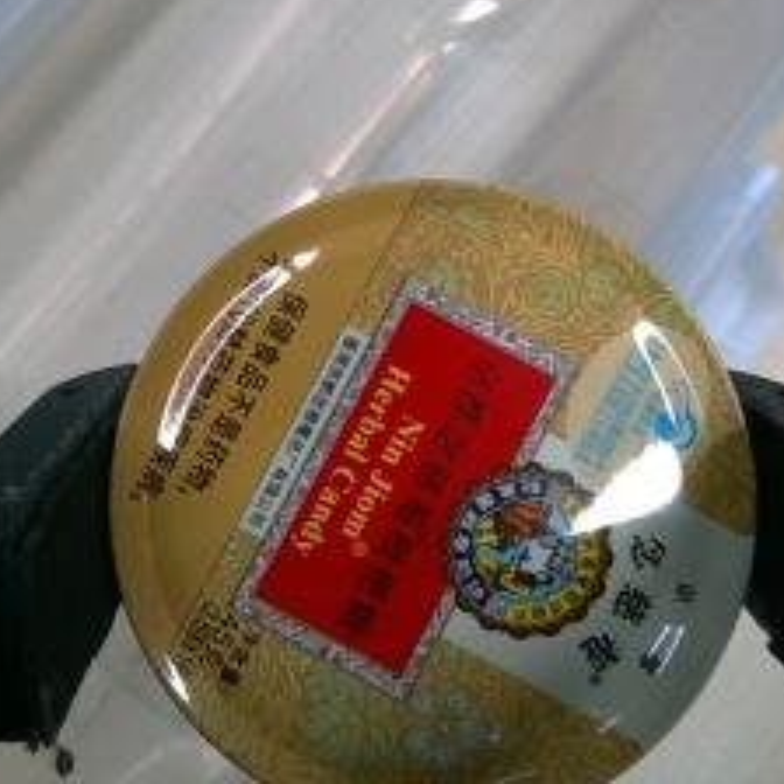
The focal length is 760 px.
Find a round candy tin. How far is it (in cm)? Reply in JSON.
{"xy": [435, 460], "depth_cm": 7.7}
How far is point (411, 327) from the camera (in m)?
0.08
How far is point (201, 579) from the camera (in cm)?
7.7
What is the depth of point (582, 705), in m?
0.08
